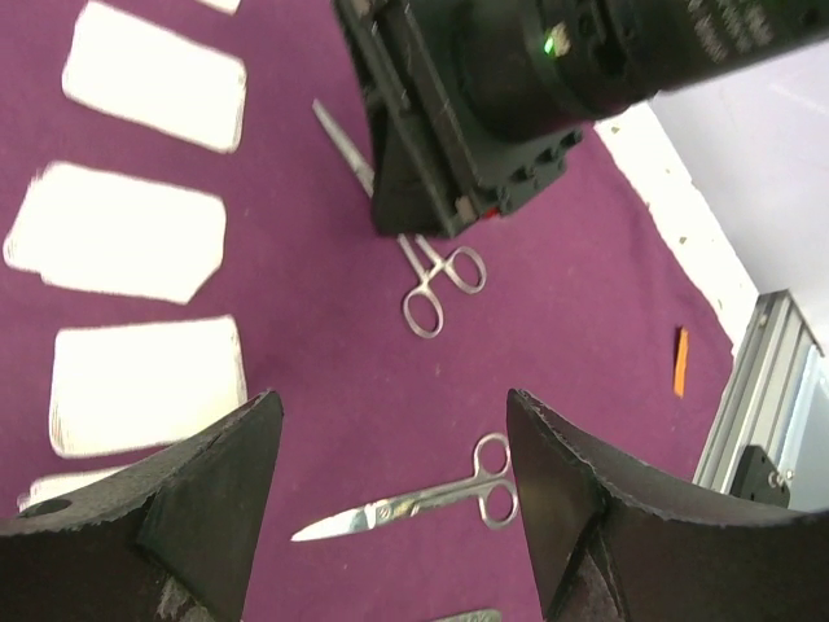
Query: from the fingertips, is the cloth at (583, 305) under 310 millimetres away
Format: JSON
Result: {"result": true}
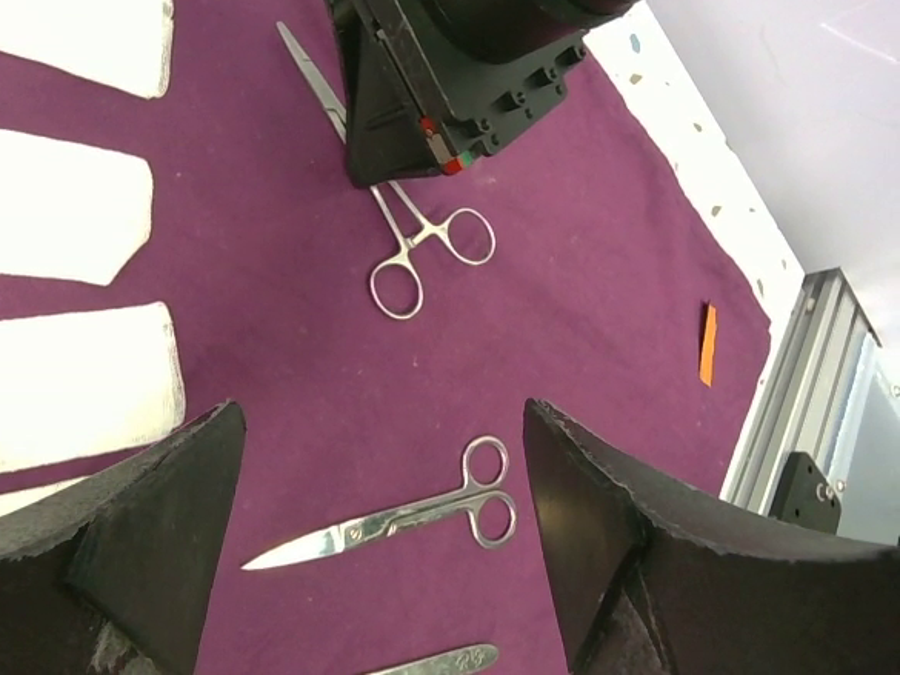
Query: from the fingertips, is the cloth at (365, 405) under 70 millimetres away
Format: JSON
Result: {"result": false}
